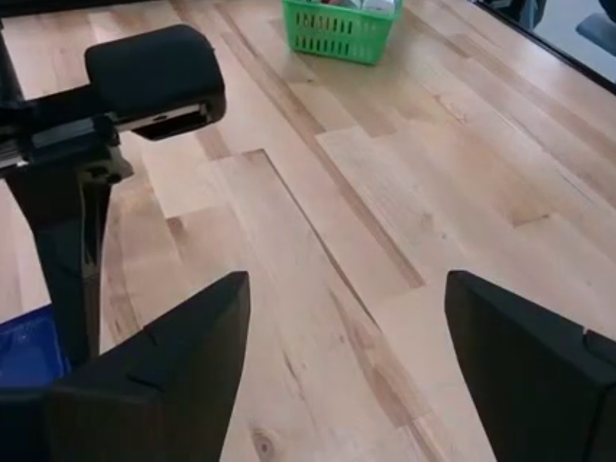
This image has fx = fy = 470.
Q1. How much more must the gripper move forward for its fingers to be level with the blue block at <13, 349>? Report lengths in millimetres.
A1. 30 millimetres

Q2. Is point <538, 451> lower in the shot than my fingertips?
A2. yes

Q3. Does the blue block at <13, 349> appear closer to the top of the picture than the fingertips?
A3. no

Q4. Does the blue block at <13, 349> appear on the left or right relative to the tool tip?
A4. left

